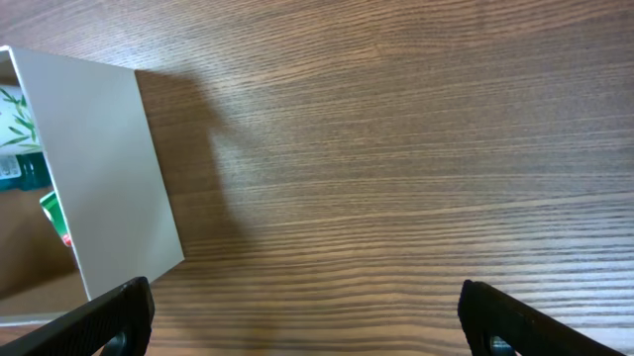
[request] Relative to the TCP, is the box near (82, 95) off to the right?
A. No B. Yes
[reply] A. No
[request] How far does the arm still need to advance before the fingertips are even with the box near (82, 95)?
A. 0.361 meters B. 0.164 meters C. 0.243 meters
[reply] B. 0.164 meters
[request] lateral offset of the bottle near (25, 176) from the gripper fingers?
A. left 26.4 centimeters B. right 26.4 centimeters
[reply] A. left 26.4 centimeters
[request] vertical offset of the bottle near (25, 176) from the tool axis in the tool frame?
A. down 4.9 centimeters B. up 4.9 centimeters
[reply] A. down 4.9 centimeters
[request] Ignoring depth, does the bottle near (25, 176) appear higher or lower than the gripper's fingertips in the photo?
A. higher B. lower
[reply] A. higher
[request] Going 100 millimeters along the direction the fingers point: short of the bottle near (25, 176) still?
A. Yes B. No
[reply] A. Yes
